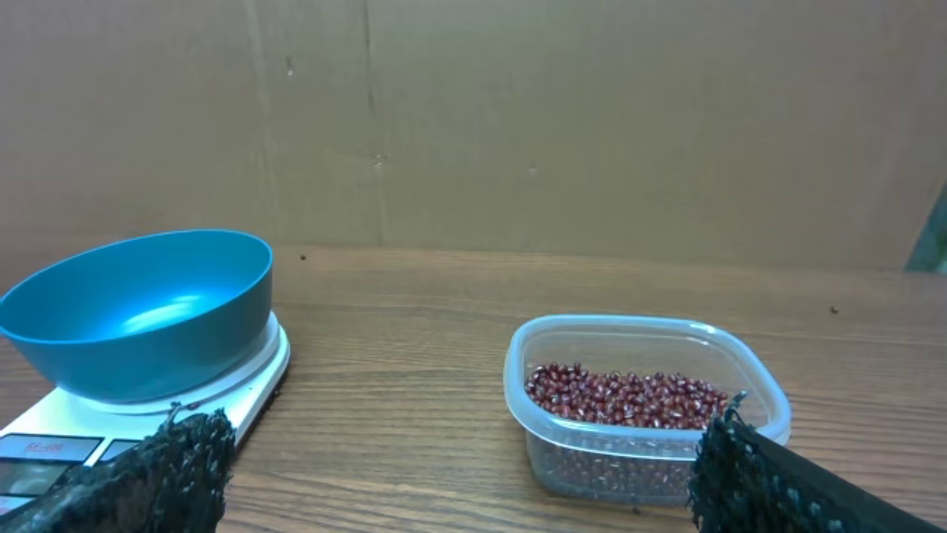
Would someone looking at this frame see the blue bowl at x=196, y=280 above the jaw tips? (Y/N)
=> Y.
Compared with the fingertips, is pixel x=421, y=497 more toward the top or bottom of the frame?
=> Pixel x=421, y=497 is nearer the bottom of the frame than the fingertips.
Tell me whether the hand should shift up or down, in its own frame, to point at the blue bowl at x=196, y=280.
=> It's down.
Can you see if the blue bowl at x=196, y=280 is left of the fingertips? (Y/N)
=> Y
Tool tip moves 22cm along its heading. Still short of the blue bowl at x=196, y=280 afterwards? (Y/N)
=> Y
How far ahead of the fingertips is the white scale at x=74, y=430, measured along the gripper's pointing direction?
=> Something like 166mm.
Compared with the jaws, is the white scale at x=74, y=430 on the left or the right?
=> Hmm, left.
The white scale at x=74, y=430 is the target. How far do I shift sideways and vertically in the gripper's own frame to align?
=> Move 261mm to the left and 158mm down.
